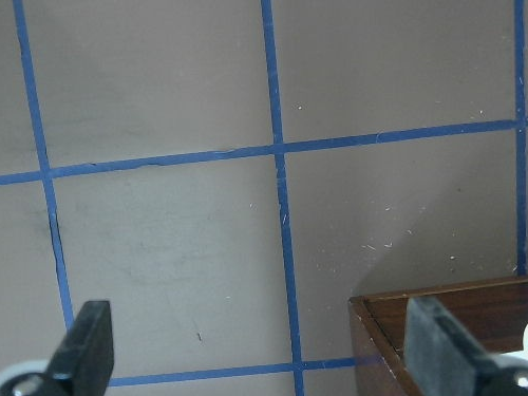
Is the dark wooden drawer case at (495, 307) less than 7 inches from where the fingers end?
No.

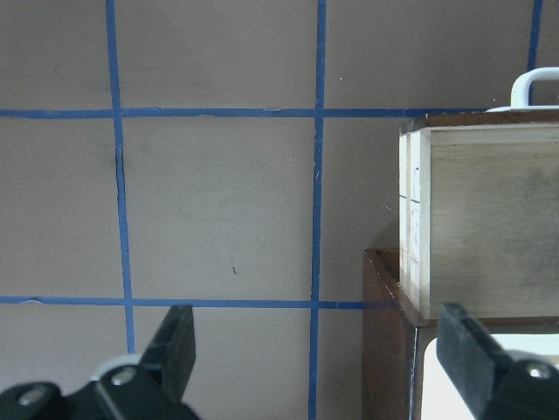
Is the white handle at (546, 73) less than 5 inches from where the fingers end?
No.

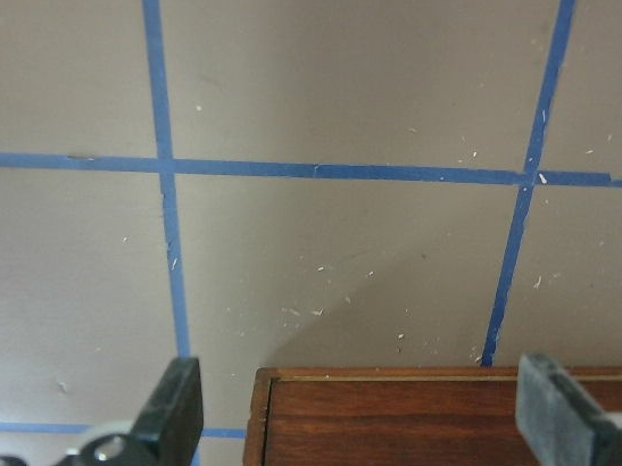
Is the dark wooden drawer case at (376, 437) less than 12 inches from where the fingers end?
Yes.

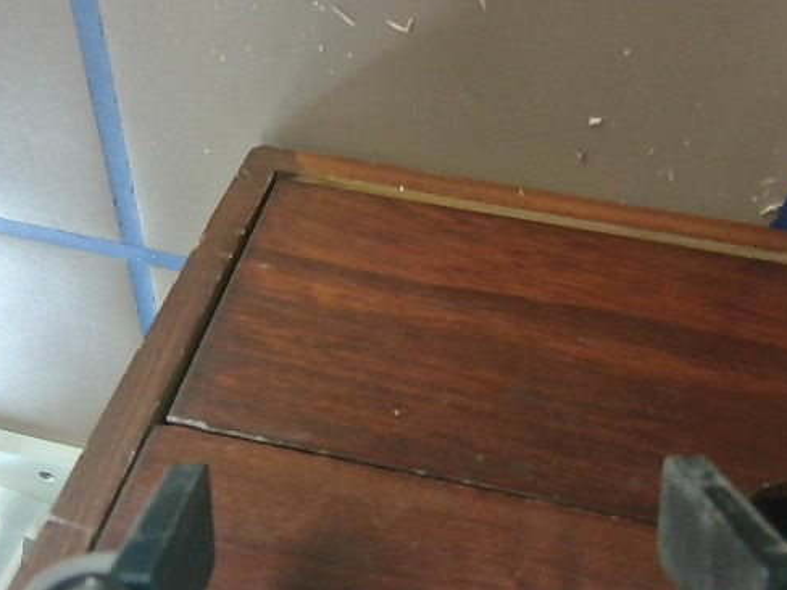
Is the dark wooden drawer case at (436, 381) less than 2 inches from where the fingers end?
Yes.

